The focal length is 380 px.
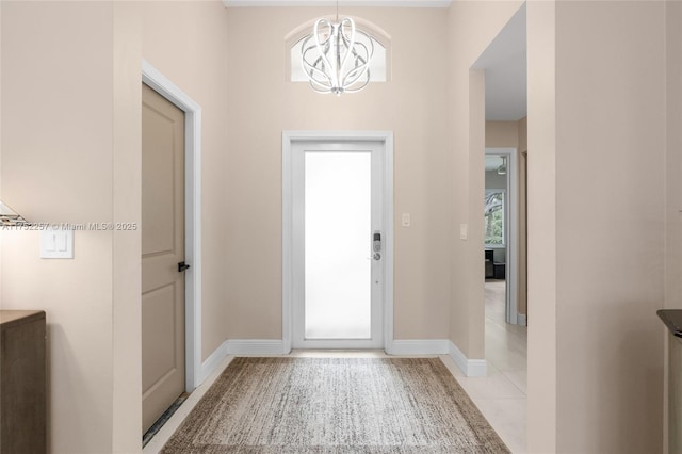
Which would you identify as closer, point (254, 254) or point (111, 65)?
point (111, 65)

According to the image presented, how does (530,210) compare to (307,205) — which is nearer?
(530,210)

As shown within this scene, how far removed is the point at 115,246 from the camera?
1368mm

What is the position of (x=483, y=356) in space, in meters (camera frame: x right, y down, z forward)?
(1.13, 1.03, 3.02)

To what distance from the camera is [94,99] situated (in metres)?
1.35

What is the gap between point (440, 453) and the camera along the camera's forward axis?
1.99 m

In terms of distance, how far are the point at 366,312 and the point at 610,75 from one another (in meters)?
2.66

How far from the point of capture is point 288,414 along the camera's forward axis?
2412 millimetres

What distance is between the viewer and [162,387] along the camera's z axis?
2.39 m

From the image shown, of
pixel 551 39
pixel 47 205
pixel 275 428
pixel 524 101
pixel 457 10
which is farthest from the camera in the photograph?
pixel 524 101

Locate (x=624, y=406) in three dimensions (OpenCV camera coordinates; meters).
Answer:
(1.19, 0.75, 1.59)

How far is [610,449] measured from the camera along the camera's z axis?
1.61 metres

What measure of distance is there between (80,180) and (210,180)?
1721 millimetres

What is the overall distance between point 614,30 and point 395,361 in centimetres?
273

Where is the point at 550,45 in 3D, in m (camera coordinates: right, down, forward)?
(0.90, -0.78, 1.63)

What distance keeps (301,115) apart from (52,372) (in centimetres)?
269

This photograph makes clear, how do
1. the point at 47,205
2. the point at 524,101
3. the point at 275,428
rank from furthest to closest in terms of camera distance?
the point at 524,101, the point at 275,428, the point at 47,205

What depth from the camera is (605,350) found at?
1595 millimetres

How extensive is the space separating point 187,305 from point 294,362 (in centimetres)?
109

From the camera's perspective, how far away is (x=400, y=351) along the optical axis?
137 inches

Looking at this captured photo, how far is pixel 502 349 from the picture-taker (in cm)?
377

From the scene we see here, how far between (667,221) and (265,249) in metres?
2.81

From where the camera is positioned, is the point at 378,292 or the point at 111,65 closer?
the point at 111,65
